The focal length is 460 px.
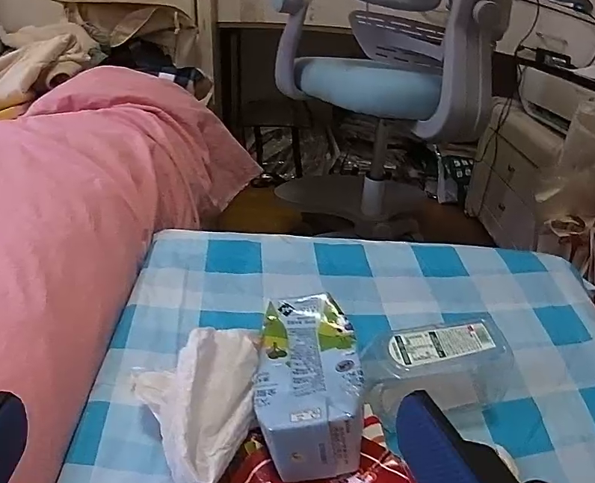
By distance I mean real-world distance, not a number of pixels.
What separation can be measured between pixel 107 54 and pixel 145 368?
882mm

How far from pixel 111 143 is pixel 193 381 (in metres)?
0.427

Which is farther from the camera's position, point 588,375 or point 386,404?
point 588,375

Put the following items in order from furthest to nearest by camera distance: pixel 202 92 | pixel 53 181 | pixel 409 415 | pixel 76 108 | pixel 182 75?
pixel 202 92, pixel 182 75, pixel 76 108, pixel 53 181, pixel 409 415

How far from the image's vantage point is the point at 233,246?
0.480 m

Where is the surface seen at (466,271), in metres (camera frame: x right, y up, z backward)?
(0.187, -0.030, -0.485)

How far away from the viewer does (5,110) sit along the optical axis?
25.49 inches

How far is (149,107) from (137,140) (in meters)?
0.142

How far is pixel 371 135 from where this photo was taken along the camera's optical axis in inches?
63.85

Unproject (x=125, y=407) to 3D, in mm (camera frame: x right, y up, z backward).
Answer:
(-118, -117, -293)

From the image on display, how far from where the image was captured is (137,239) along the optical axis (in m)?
0.455

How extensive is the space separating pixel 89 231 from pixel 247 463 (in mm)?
282

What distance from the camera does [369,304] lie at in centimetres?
42.7

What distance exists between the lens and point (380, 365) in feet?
0.949

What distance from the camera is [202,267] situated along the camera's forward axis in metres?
0.446

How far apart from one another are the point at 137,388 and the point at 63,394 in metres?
0.058

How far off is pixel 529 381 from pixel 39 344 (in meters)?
0.398

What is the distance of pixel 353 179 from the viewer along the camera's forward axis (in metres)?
1.261

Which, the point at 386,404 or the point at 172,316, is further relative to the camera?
the point at 172,316

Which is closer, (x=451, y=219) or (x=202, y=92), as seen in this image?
(x=202, y=92)

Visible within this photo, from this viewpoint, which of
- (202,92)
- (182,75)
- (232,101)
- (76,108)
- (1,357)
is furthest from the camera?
(232,101)

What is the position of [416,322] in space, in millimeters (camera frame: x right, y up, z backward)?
(111, -72, -410)

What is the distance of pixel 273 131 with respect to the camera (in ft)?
5.130
